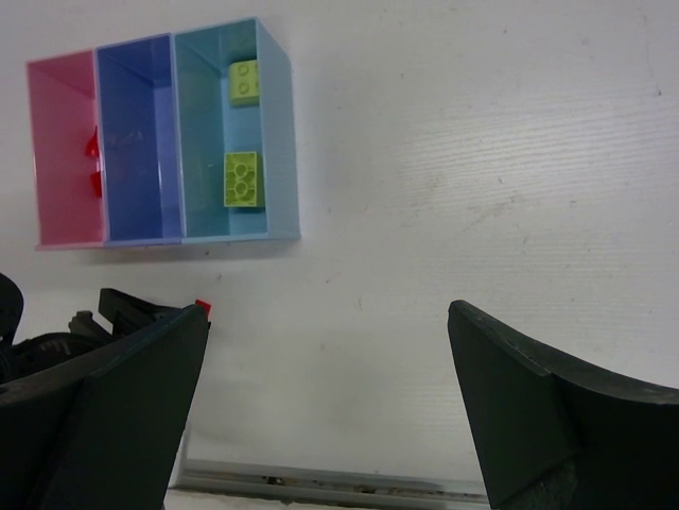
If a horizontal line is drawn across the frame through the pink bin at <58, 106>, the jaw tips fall below it.
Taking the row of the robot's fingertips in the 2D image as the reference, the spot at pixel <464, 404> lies below it.
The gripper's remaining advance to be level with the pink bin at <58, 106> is 27.9 centimetres.
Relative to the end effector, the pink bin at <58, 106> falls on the left.
